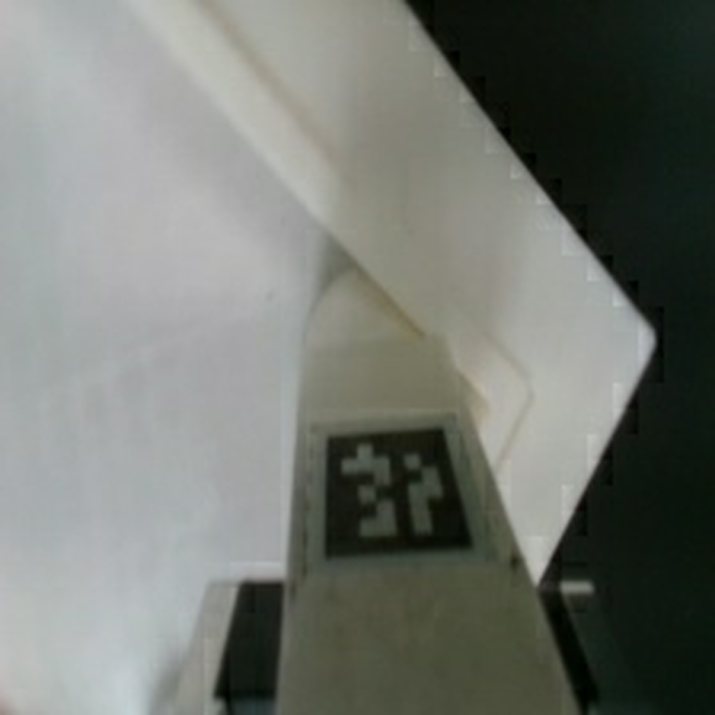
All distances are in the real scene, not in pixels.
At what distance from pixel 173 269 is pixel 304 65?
5.2cm

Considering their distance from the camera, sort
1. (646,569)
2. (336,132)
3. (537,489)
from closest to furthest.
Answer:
(336,132) < (537,489) < (646,569)

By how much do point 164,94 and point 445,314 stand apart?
0.070 metres

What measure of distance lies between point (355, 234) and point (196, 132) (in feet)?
0.144

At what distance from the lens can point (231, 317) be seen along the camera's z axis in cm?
13.0

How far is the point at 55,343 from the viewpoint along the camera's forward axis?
0.126 meters

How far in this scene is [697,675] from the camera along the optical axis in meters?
0.179

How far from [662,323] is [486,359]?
68 mm

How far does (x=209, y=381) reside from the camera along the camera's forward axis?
0.133m

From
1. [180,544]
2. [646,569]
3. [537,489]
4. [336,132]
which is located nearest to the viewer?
[336,132]

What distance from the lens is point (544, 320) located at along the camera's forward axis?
0.109m

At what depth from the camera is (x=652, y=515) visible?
6.32 inches

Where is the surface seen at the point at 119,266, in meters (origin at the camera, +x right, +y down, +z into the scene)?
(-0.059, -0.012, 0.124)

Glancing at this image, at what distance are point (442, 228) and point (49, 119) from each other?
8.9cm

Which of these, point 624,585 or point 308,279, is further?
point 624,585

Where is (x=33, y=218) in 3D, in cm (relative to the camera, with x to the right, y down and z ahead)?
(-7.7, -1.8, 11.9)

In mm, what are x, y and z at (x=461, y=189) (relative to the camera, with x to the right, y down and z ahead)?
(20, -18, 101)

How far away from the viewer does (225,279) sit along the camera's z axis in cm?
12.7

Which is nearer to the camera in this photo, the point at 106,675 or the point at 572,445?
the point at 572,445

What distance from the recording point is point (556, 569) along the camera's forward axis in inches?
6.33

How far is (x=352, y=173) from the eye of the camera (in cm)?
9.9

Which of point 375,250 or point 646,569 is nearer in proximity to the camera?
point 375,250

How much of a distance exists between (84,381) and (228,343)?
0.120 ft
